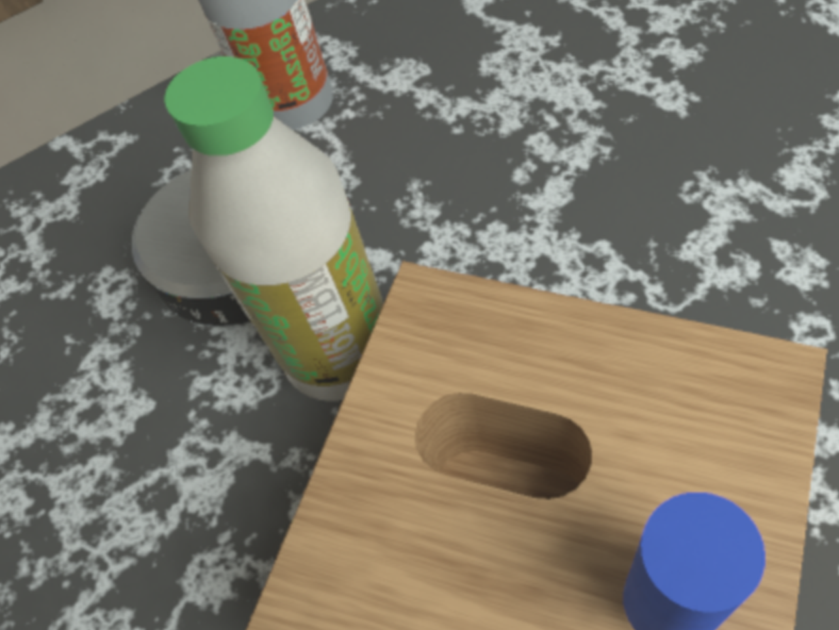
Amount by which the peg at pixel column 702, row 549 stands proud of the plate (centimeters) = 6.1
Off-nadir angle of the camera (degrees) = 34
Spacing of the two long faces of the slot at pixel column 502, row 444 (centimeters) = 3.4
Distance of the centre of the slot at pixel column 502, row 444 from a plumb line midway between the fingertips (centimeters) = 10.8
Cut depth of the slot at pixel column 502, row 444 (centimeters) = 5.7
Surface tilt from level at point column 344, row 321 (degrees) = 90
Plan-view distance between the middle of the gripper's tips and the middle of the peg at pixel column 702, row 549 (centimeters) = 6.4
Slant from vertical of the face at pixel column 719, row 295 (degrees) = 90
